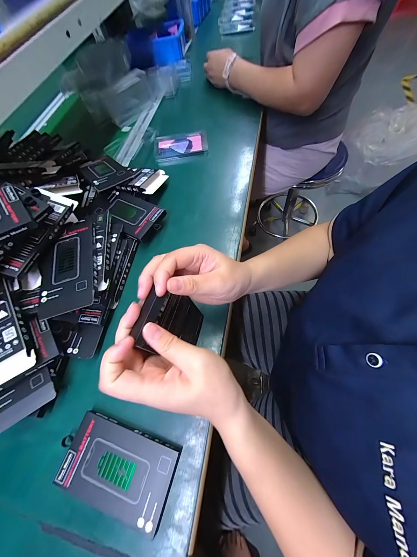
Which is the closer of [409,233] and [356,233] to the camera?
[409,233]

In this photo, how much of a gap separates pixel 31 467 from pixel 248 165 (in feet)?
2.00

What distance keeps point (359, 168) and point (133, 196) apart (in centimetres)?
124.0

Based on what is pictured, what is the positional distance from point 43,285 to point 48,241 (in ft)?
0.23

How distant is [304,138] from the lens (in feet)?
1.97

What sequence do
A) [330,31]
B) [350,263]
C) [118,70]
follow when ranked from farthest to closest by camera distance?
[118,70] → [330,31] → [350,263]

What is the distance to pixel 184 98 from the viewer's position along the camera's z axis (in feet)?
2.09

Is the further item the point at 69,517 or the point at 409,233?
the point at 69,517

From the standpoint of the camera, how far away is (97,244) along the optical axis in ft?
1.12

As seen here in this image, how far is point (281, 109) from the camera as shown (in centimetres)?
50.0

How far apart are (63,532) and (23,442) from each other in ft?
0.39

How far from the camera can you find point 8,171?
1.223 ft

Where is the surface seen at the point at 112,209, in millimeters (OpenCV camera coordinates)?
(-186, -133, 406)

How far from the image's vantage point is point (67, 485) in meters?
0.24

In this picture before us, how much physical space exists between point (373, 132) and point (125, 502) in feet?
5.12

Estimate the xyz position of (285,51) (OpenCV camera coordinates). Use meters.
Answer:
(0.169, -0.499, 0.461)

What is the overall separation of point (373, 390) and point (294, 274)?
175 mm

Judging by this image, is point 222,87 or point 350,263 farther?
point 222,87

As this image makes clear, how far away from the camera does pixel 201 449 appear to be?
10.09 inches

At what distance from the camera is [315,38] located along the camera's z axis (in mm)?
372

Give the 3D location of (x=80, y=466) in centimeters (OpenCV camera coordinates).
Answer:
(-15.3, 22.4, 25.1)

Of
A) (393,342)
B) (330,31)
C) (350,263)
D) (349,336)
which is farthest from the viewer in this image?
(330,31)

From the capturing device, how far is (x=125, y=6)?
36.46 inches
